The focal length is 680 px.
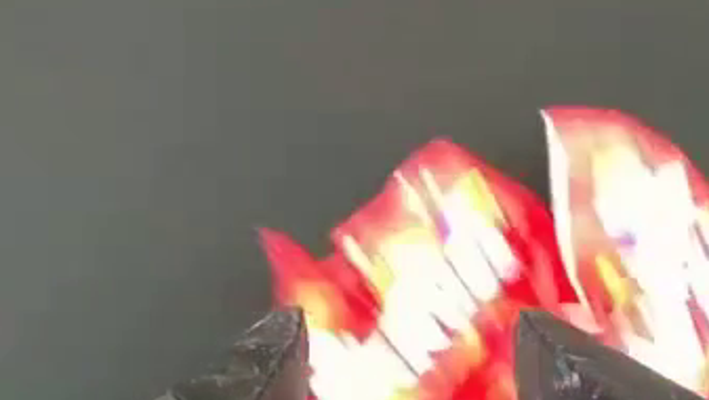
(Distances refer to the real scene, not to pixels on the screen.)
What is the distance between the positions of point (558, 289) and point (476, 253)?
2.0 centimetres

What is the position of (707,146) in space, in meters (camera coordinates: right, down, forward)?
(0.097, -0.015, 0.186)

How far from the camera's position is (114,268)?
0.459 feet

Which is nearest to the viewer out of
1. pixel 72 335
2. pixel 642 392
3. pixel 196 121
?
pixel 642 392

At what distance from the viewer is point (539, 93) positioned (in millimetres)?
179

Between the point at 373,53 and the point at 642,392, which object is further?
the point at 373,53

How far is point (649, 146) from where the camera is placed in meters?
0.152

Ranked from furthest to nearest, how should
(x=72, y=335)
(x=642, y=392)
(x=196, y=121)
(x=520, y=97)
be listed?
1. (x=520, y=97)
2. (x=196, y=121)
3. (x=72, y=335)
4. (x=642, y=392)

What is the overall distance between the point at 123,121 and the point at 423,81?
73 millimetres

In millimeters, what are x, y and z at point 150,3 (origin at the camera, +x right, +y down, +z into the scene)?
(-48, -46, 162)

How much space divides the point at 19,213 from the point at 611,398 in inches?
4.67

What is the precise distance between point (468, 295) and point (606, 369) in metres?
0.060

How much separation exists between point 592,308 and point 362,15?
0.296 ft

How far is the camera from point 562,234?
14.8 cm

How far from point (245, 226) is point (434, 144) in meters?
0.049

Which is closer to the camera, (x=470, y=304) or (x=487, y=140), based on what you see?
(x=470, y=304)

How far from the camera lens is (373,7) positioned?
176 mm

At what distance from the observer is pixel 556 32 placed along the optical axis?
0.187 metres

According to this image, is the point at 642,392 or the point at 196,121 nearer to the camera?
the point at 642,392

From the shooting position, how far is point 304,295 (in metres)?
0.134

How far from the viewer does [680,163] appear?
0.151 meters

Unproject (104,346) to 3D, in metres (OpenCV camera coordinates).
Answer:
(-0.050, 0.029, 0.134)

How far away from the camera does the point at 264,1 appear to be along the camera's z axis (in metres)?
0.169
